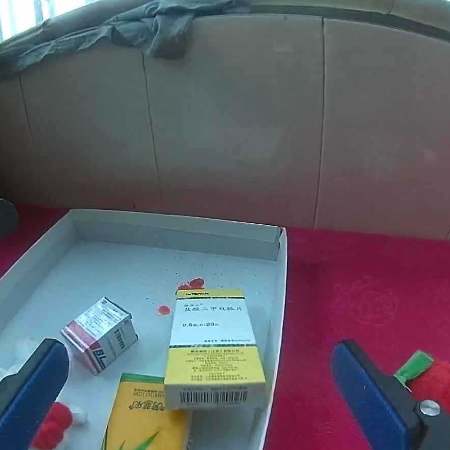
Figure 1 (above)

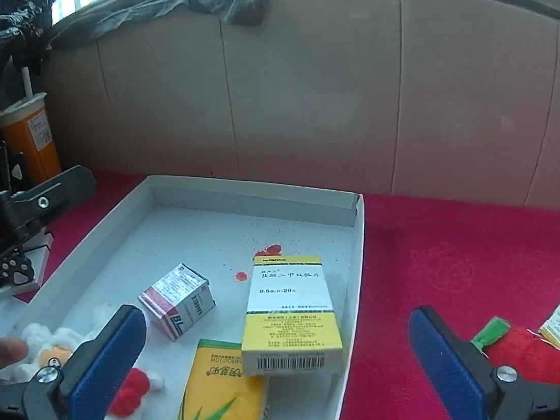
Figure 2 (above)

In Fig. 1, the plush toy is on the right.
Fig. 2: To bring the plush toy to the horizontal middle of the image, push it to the left.
